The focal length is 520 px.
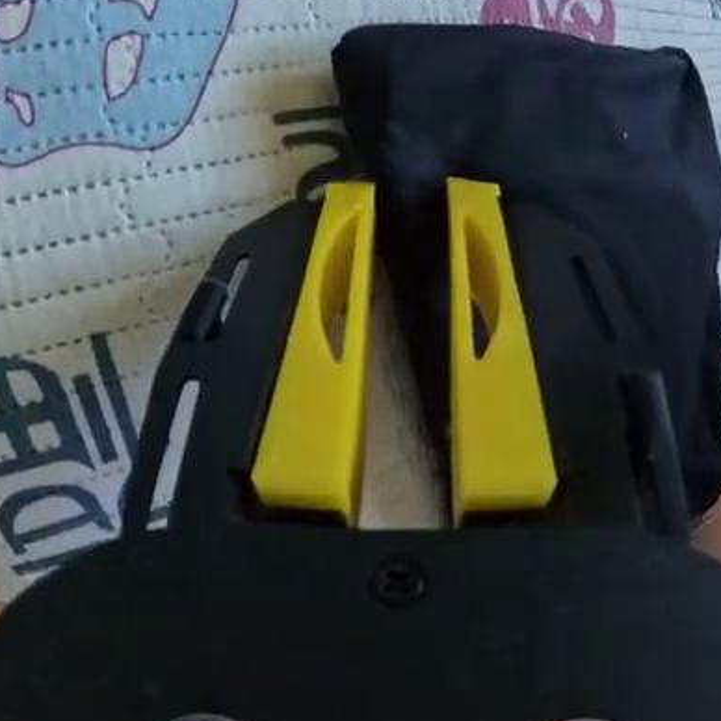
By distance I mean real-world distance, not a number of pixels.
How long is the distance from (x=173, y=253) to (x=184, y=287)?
1.0cm

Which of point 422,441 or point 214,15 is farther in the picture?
point 422,441

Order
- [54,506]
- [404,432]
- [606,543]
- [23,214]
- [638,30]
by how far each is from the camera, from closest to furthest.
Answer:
[606,543]
[23,214]
[54,506]
[404,432]
[638,30]

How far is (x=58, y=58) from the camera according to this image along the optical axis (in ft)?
0.377

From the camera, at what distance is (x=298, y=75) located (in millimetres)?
151

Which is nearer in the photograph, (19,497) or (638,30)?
(19,497)

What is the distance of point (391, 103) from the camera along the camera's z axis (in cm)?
14.7

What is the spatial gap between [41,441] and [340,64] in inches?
5.80

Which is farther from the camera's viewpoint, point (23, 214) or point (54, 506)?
point (54, 506)

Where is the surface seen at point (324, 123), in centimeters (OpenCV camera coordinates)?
(-1.3, -7.7, 15.9)

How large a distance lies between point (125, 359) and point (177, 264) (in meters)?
0.032

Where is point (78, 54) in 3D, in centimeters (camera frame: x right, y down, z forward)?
(-8.2, -7.8, 11.7)

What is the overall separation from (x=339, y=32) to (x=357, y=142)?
0.043 meters

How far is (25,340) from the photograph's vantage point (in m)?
0.132

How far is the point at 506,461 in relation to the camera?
0.237 ft

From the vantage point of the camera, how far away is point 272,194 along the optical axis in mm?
156

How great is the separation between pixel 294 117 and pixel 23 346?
4.25 inches

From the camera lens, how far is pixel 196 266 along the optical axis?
0.150m

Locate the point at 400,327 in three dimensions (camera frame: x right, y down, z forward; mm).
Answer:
(14, -11, 188)

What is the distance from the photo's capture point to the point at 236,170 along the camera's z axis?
0.490ft

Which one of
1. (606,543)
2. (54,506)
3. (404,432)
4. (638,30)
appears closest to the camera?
(606,543)

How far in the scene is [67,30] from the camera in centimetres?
11.3

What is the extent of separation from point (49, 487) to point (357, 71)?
0.525ft
